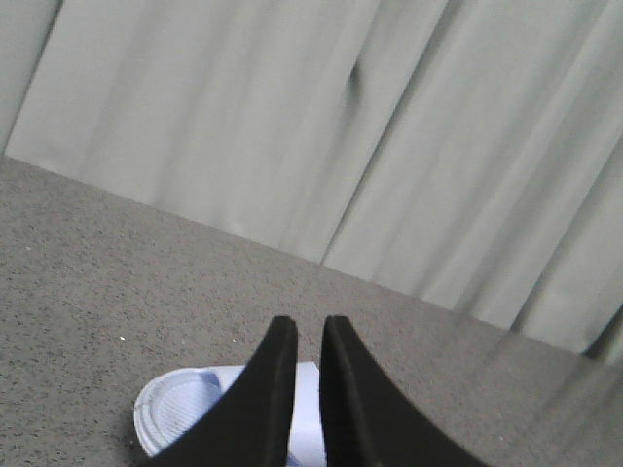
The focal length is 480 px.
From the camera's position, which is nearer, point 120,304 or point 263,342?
point 263,342

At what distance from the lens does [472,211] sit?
0.760 meters

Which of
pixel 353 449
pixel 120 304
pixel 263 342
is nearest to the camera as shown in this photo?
pixel 353 449

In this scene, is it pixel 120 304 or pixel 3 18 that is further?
pixel 3 18

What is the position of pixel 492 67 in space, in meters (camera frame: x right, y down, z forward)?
(0.256, -0.208, 0.687)

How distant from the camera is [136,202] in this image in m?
0.628

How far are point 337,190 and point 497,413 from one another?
346 millimetres

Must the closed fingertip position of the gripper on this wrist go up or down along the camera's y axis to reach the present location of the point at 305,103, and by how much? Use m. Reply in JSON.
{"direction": "up", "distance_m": 0.180}

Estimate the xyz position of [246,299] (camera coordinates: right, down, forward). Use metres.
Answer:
(-0.072, 0.094, 0.530)

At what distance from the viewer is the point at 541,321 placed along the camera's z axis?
888mm

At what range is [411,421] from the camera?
0.237 ft

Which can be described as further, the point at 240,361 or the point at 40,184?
the point at 40,184

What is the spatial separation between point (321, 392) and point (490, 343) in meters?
0.716

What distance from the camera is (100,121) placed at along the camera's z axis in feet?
1.916

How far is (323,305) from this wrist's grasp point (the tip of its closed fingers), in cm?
49.4

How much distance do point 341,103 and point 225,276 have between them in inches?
11.27

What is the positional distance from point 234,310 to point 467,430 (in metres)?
0.270

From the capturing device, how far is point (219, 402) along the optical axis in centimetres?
7.6

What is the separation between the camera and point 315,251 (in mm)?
721

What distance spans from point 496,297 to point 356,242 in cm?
28.5

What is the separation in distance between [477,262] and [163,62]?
0.560m

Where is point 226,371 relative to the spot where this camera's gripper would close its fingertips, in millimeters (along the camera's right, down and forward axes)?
(-60, 78, 225)

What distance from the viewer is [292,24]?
60.9 cm

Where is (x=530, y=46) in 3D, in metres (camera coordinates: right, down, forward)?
(0.311, -0.240, 0.692)

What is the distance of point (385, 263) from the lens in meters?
0.772

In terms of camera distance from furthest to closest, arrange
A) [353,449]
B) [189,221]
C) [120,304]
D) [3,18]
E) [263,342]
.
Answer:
[189,221], [3,18], [120,304], [263,342], [353,449]

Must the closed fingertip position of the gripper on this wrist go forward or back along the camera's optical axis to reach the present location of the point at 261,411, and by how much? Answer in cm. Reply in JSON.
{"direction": "back", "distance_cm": 4.3}
